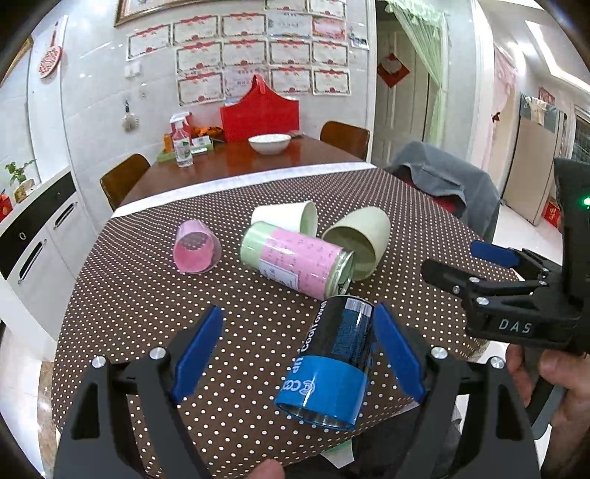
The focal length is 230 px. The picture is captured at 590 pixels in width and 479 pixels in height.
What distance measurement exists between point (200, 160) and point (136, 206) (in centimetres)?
40.4

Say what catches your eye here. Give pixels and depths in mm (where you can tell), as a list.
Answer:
- polka-dot table (155, 295): 277 mm
- blue band (328, 363)

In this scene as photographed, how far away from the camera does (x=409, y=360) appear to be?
0.229ft

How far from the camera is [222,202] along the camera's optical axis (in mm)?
497

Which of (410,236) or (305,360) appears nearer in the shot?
(305,360)

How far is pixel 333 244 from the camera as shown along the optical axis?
0.262 metres

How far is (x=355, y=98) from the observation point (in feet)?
4.347

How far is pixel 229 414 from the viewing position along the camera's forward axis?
162mm

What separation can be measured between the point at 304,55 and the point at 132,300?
1.530 metres

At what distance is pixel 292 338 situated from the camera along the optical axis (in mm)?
236

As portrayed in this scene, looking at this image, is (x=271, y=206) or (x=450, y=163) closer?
(x=271, y=206)

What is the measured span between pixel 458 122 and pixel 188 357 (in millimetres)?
2430

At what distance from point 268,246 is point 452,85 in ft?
7.908

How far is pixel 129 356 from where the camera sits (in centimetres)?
19.5

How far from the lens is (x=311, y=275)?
9.49 inches

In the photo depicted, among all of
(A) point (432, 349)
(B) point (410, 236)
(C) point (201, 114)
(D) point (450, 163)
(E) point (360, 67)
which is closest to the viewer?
(A) point (432, 349)

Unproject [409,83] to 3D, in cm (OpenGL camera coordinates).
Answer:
(114.8, 167.7, -165.8)

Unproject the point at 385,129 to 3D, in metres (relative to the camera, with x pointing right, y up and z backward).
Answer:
(0.995, 1.320, -2.179)
